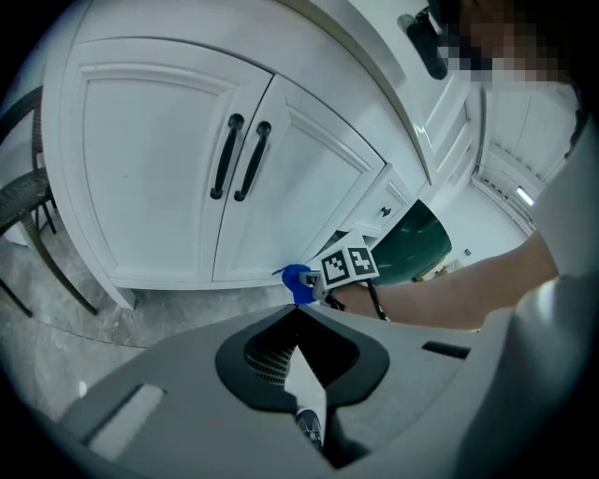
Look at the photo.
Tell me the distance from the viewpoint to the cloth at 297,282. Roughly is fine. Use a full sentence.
From where the picture was taken, the cloth at 297,282 is about 40 cm away.
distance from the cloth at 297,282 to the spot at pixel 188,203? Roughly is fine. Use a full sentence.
A string stretched from the cloth at 297,282 to the spot at pixel 188,203 would measure 33 cm.
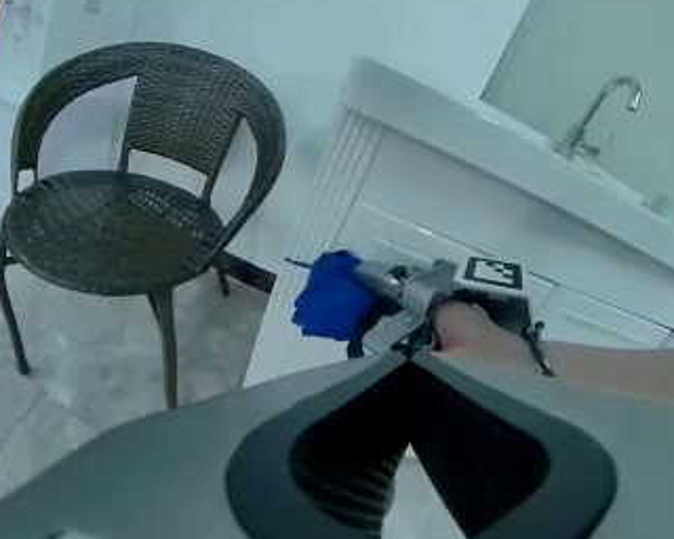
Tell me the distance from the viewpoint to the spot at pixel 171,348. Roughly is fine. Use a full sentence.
From where the picture was taken, the spot at pixel 171,348 is about 55 cm away.
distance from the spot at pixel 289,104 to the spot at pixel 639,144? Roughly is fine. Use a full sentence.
A string stretched from the spot at pixel 289,104 to the spot at pixel 639,144 would measure 115 cm.
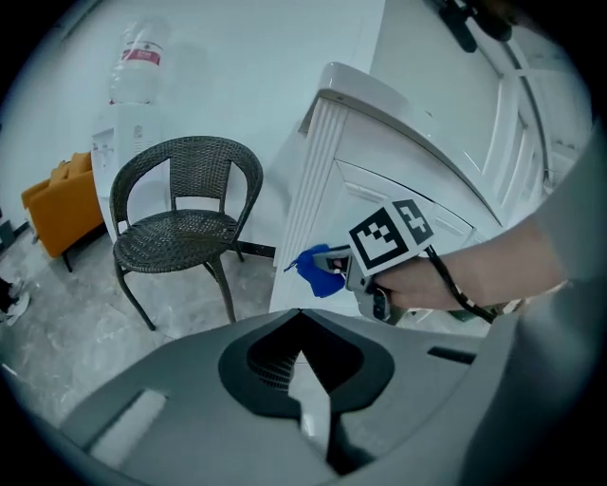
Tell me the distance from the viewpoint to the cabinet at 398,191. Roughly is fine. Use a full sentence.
From where the picture was taken, the cabinet at 398,191 is about 26 cm away.
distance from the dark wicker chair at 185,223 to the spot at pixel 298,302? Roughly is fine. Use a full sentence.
A string stretched from the dark wicker chair at 185,223 to the spot at pixel 298,302 would measure 49 cm.
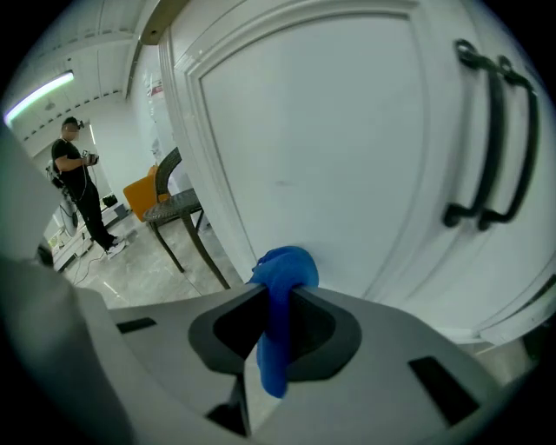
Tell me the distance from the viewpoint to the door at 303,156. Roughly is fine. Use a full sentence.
From where the picture was taken, the door at 303,156 is about 10 cm away.
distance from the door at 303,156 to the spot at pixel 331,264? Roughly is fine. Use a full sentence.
A string stretched from the door at 303,156 to the spot at pixel 331,264 would measure 13 cm.
